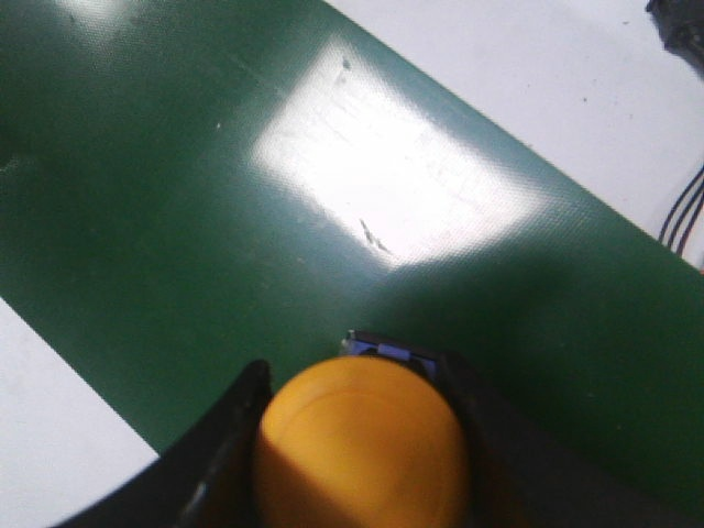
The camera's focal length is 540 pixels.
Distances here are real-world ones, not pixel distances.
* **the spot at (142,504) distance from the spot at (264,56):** 0.147 m
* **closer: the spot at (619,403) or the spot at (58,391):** The spot at (619,403)
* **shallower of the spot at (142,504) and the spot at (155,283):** The spot at (142,504)
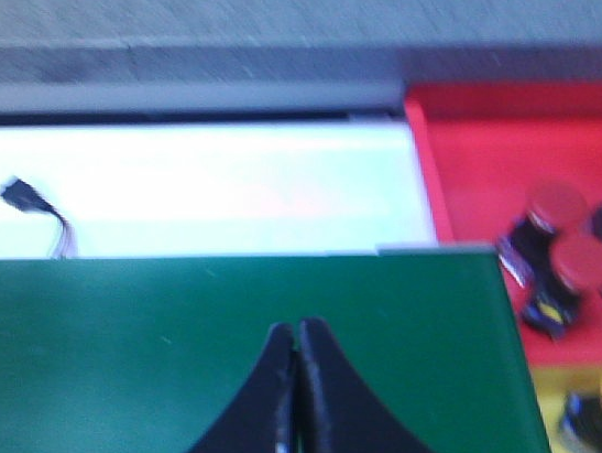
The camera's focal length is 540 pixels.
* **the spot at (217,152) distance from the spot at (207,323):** 0.199 m
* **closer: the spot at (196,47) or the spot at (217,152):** The spot at (196,47)
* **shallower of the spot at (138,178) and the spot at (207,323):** The spot at (207,323)
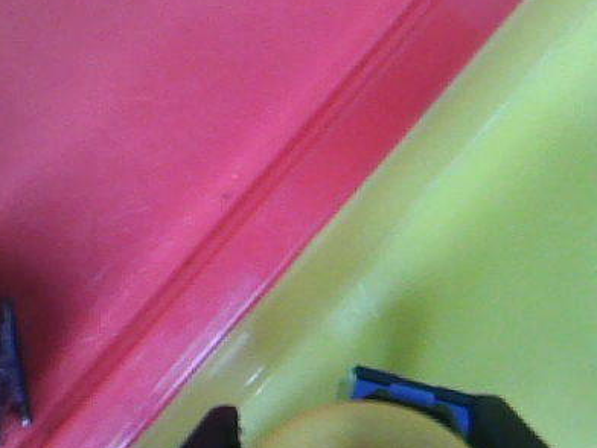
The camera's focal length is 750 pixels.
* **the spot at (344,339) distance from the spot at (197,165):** 0.057 m
